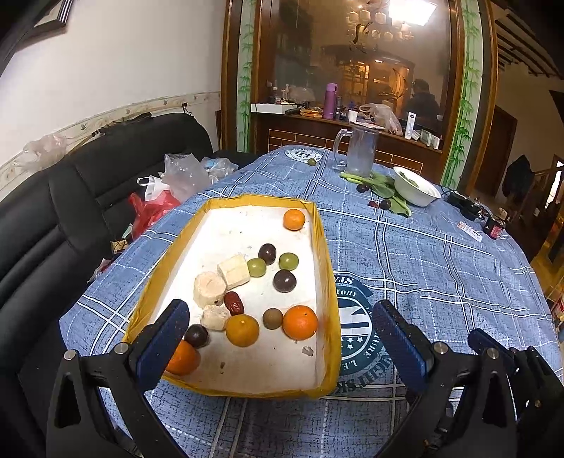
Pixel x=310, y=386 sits 6.5 in from the camera.
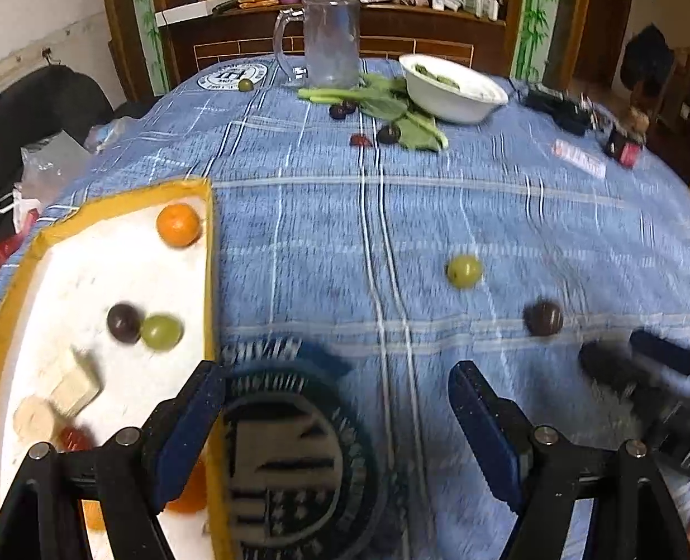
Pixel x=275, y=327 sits 8.3 in from the camera.
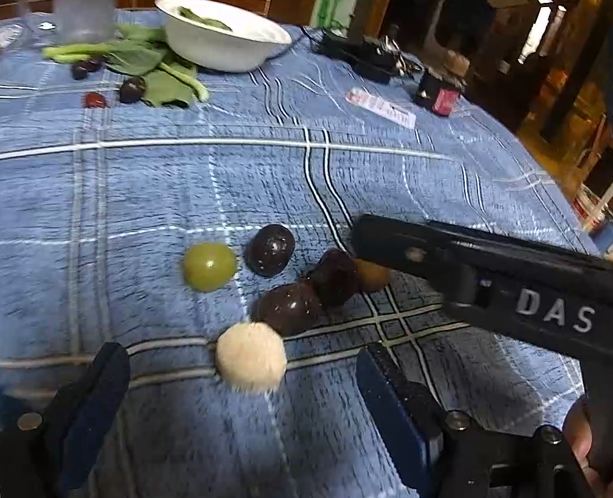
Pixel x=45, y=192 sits 6.8 in from the camera.
